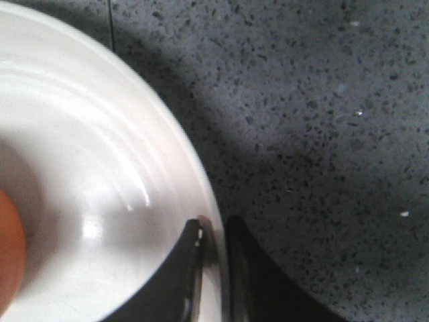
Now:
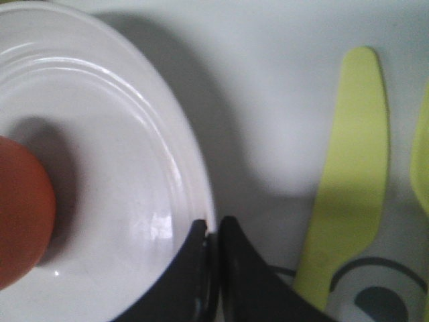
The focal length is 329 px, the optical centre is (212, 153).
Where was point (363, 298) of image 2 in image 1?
out of view
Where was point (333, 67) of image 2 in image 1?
out of view
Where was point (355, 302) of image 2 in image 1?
out of view
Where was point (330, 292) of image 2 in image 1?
out of view
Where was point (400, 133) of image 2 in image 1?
out of view
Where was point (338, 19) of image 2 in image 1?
out of view
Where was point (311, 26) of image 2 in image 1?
out of view
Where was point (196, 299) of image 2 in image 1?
on the gripper
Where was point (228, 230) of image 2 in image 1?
on the gripper
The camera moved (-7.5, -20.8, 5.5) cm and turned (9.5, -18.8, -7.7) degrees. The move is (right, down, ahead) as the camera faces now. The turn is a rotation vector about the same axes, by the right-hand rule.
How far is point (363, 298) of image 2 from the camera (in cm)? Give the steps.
Same point in image 1: out of view, so can't triangulate
Estimated depth ≈ 11.3 cm
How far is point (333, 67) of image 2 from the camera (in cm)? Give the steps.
Same point in image 1: out of view, so can't triangulate
Estimated depth ≈ 12.6 cm
